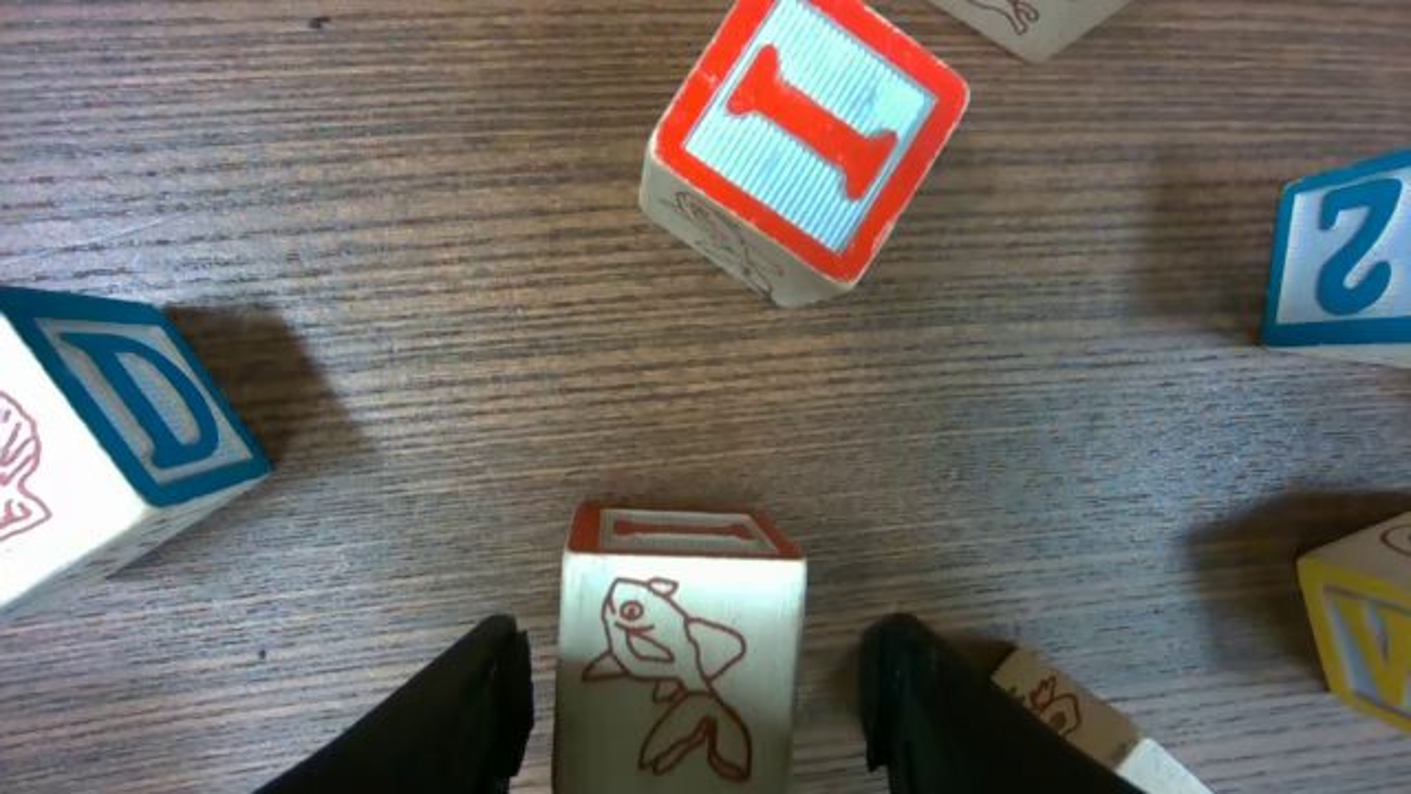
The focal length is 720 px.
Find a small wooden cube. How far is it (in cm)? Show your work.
Position in the image: (684, 581)
Edge pixels: (561, 647), (796, 659)
Apparent span = sqrt((796 - 561)**2 + (659 - 647)**2) = 235 px
Actual span ~ 2.9 cm
Distance = focal length * actual span / apparent span = 720 * 2.9 / 235 = 8.9 cm
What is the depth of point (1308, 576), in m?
0.126
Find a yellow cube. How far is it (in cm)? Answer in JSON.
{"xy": [1354, 574], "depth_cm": 11.7}
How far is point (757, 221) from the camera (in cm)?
8.3
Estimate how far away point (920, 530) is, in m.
0.120
